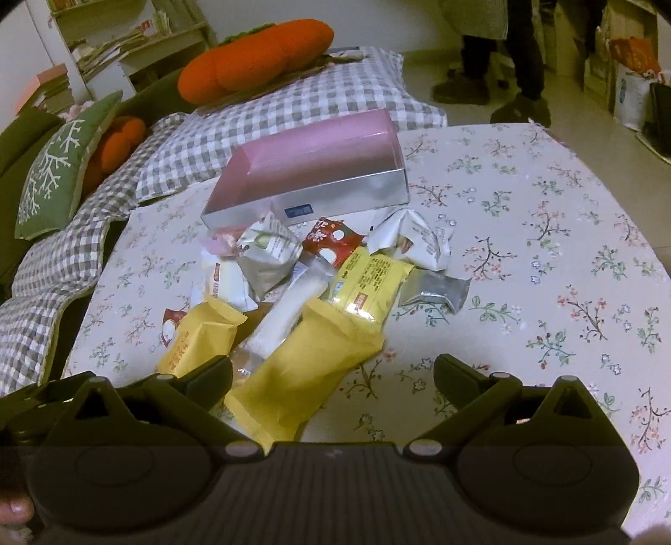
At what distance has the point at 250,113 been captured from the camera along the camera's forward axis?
0.489m

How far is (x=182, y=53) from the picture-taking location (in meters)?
1.504

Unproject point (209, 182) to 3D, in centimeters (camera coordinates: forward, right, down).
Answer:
(50.6, -21.9, -18.2)

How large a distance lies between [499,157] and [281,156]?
341 millimetres

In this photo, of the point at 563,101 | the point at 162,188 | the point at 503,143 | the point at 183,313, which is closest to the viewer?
the point at 183,313

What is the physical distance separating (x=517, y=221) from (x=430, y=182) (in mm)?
117

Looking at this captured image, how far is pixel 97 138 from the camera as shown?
52.5 cm

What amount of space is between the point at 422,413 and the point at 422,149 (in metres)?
0.354

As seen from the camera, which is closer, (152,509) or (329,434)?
(152,509)

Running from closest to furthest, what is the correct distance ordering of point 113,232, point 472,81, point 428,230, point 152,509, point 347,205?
point 152,509 → point 428,230 → point 347,205 → point 113,232 → point 472,81

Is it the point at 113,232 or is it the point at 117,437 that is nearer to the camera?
the point at 117,437

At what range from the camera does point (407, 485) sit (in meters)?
0.045

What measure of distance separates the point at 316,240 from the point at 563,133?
4.128ft

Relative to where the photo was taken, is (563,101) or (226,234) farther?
(563,101)

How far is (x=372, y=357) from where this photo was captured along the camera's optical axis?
235 millimetres

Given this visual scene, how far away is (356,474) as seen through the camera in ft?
0.159

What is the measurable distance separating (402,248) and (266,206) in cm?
16.8

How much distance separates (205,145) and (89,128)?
0.364 meters

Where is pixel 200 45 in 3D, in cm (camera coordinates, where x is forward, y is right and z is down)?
(152.3, -91.1, -164.8)

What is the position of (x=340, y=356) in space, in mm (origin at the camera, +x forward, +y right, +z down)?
(204, 5, 48)

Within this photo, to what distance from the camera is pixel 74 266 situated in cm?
42.5

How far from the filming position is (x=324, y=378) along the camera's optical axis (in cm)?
20.4

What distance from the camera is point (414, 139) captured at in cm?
42.1
